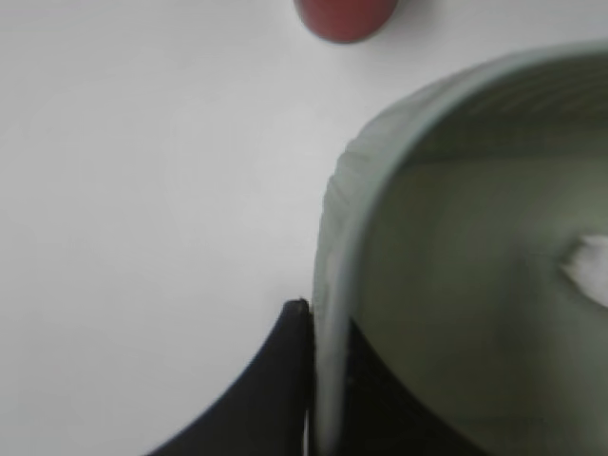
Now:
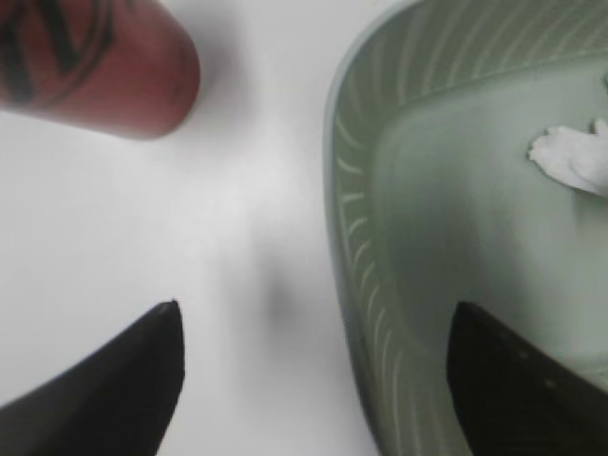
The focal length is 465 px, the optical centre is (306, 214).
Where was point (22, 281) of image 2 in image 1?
[221, 153]
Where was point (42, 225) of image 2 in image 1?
[246, 108]
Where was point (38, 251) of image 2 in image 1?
[239, 129]
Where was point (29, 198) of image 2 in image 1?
[240, 84]
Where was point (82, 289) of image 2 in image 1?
[269, 165]
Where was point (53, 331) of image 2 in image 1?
[240, 198]
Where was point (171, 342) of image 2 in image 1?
on the gripper
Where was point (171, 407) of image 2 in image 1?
on the gripper
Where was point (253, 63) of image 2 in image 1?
out of view
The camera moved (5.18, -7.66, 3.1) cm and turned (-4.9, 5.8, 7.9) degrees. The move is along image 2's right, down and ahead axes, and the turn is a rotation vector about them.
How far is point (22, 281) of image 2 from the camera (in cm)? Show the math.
Match in image 1: (221, 153)
Lens distortion: small
With the camera's turn undone = (221, 153) rotated by (4.9, -5.8, -7.9) degrees = (159, 126)
Shift in y = 126 - 281 = -155 px
Pixels from centre = 126 - 214 = -88 px
Depth = (focal length * move down - pixels from centre * move ahead) / shift = (465 * (-7.66) - (-88) * 3.1) / (-155) = (-3561.9 - (-272.8)) / (-155) = -3289.1 / (-155) = 21.2 cm
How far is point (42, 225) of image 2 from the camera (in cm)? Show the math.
Match in image 1: (246, 108)
Lens distortion: small
With the camera's turn undone = (246, 108) rotated by (4.9, -5.8, -7.9) degrees = (178, 76)
Shift in y = 76 - 225 = -149 px
Pixels from centre = 76 - 214 = -138 px
Depth = (focal length * move down - pixels from centre * move ahead) / shift = (465 * (-7.66) - (-138) * 3.1) / (-149) = (-3561.9 - (-427.8)) / (-149) = -3134.1 / (-149) = 21.0 cm
